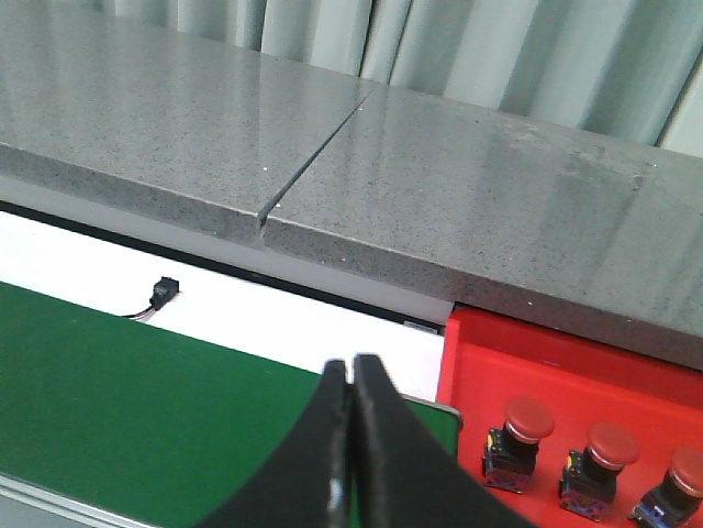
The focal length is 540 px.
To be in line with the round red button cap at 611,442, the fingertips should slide 0.192 meters to the right.
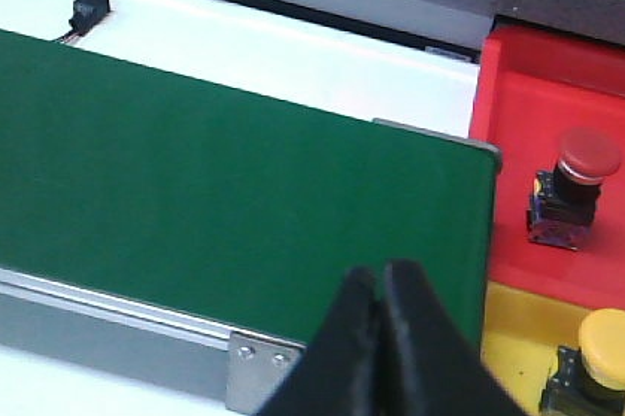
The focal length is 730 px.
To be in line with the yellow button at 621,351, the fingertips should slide 0.107 meters to the right.
